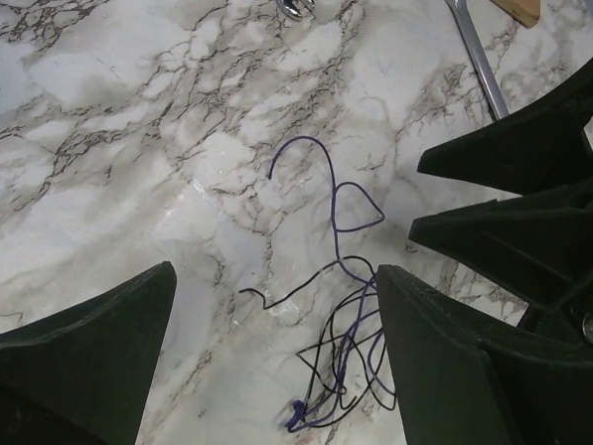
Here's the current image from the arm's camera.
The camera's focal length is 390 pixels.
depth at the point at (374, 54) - 12.8 inches.
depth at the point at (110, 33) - 9.0 inches.
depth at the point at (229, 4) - 10.7 inches.
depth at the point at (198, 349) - 8.6 inches.
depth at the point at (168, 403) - 8.1 inches.
